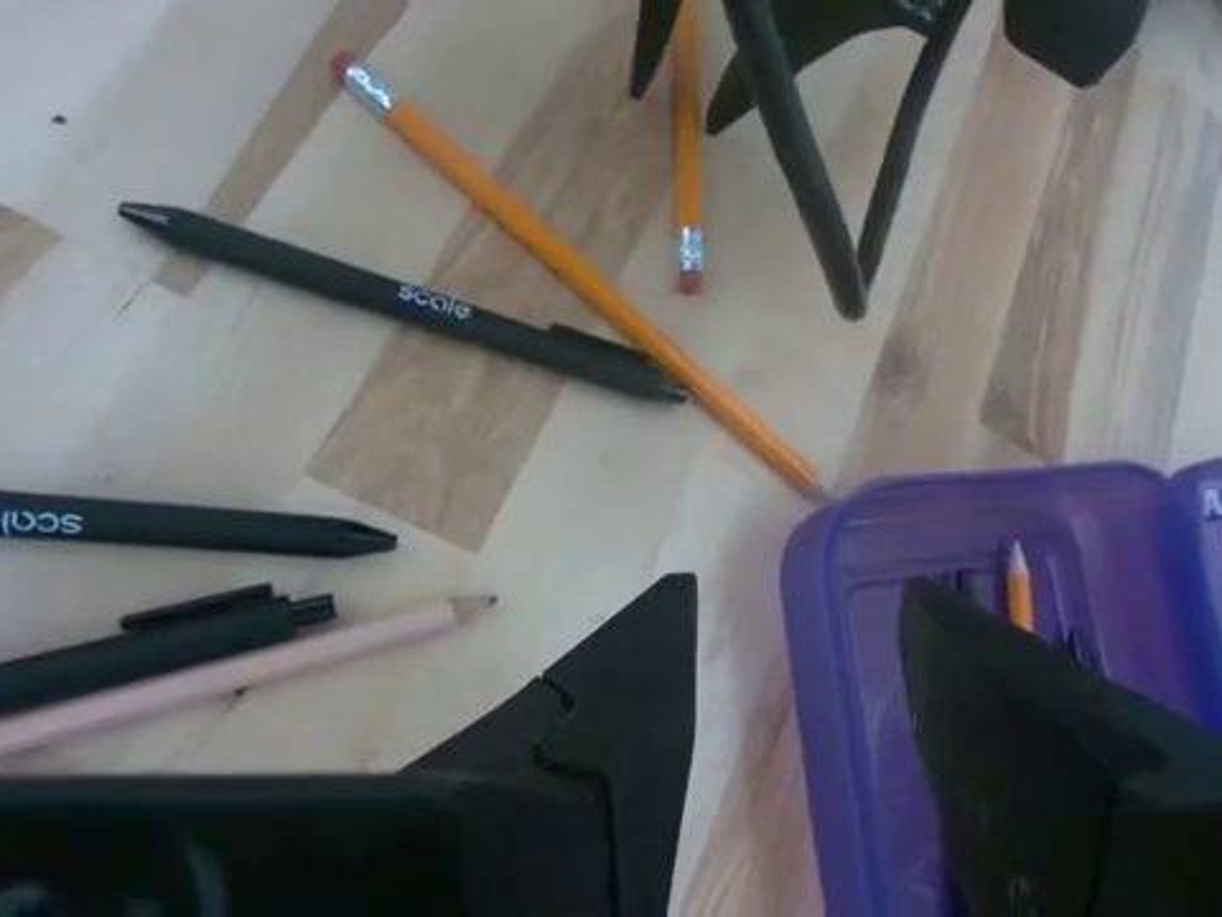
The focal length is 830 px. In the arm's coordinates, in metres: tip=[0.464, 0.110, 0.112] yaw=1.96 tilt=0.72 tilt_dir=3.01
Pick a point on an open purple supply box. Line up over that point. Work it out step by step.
Open purple supply box: pixel (1055, 599)
Spot straight below the gripper: (578, 640)
Error right in the image ≈ 0.162 m
Error up in the image ≈ 0.016 m
Image right, in the arm's axes = (cos(yaw), sin(yaw)) = (cos(1.96), sin(1.96)) = (-0.379, 0.925)
Image up, in the arm's axes = (-sin(yaw), cos(yaw)) = (-0.925, -0.379)
Move = error right × image right + error up × image up = 0.162 × (-0.379, 0.925) + 0.016 × (-0.925, -0.379) = (-0.076, 0.144) m
Target = tip + move = (0.464, 0.110) + (-0.076, 0.144) = (0.388, 0.254) m
Distance to move = √((-0.076)² + 0.144²) = 0.163 m
Lined up before moving (within 0.02 m)? 0.163 ≥ 0.02, so no
